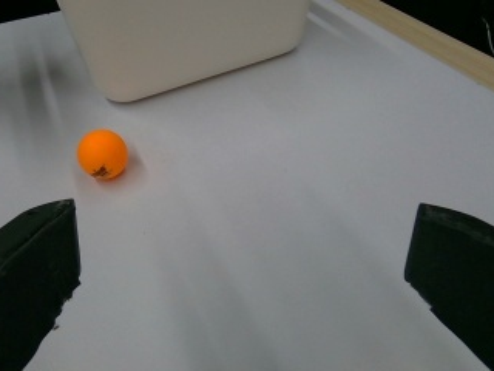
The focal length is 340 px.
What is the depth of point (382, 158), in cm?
27.8
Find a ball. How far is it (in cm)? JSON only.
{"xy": [104, 155], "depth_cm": 25.8}
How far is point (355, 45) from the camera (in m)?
0.390
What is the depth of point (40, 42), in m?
0.435
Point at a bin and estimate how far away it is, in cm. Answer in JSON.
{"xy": [190, 39], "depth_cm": 31.4}
